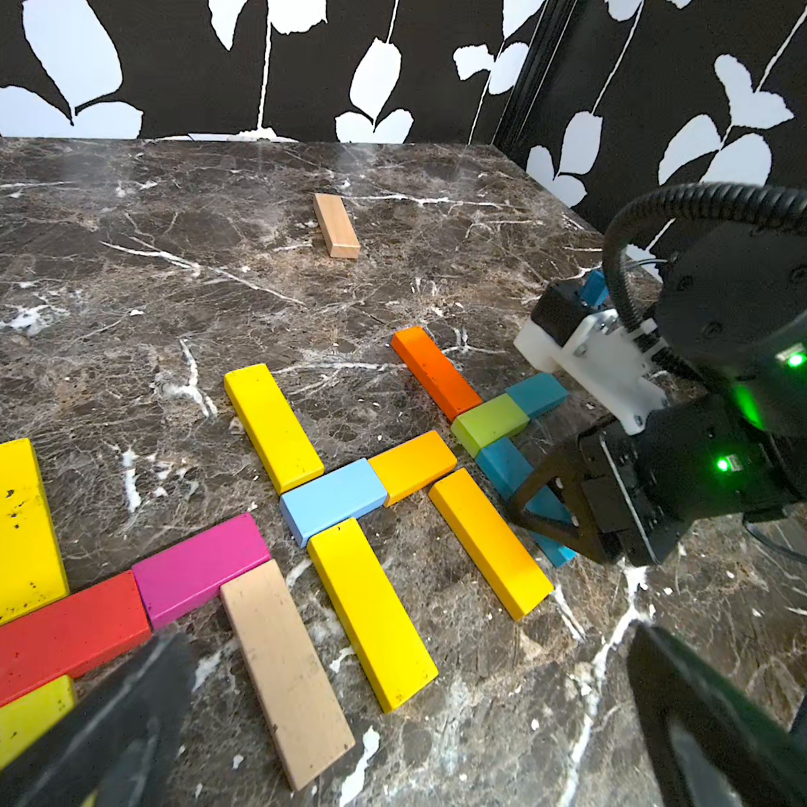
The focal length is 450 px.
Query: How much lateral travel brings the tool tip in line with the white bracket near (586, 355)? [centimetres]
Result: Right by 10.4 cm
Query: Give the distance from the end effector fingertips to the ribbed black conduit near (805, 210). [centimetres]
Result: 14.7 cm
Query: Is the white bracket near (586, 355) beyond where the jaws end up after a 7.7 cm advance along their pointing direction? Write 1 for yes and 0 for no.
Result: 1
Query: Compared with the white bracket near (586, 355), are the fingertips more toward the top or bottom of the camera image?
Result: Bottom
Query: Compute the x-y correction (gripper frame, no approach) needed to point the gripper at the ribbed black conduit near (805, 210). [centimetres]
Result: Right by 10.9 cm, up by 7.4 cm
